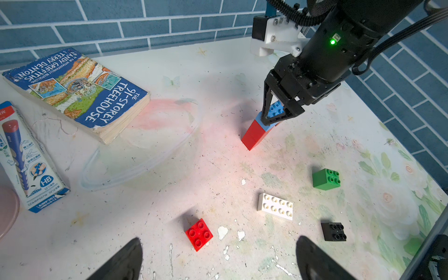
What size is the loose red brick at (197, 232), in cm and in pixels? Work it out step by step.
Real span: about 3.2 cm
Edges: (192, 226), (206, 243)
Span in the image = sqrt((206 - 192)^2 + (243 - 226)^2) = 22 px
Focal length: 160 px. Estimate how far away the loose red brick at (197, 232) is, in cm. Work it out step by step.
Depth = focal length * real span / span in the image = 160 * 3.2 / 22 = 23.3 cm
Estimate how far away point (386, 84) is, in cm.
52.7
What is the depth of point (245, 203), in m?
0.31
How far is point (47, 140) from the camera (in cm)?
27.9
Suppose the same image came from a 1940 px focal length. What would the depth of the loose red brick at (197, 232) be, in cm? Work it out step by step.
Depth = focal length * real span / span in the image = 1940 * 3.2 / 22 = 282.2 cm
